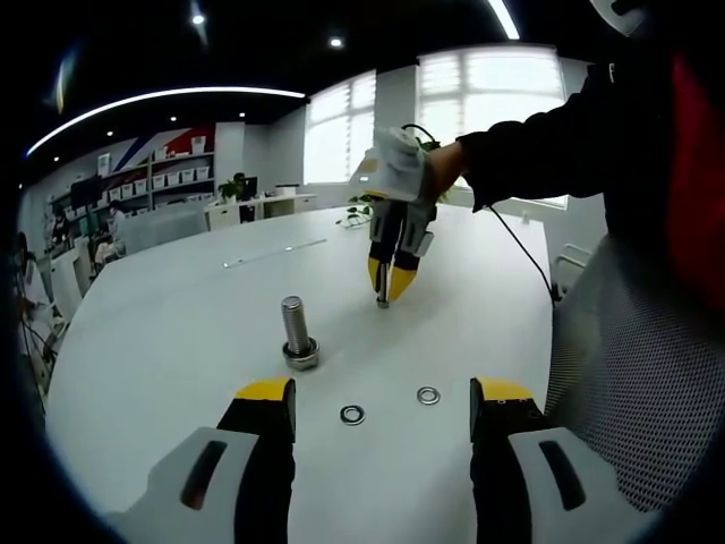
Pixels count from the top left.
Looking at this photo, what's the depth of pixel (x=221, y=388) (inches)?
roughly 6.8 in
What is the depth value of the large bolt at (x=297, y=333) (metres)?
roughly 0.205 m
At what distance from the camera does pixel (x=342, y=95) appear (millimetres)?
roughly 3304 mm
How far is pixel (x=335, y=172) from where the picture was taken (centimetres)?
roughly 386.0 cm
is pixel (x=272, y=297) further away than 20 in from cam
no
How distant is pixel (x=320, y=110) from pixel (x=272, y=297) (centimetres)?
roughly 478.8 cm
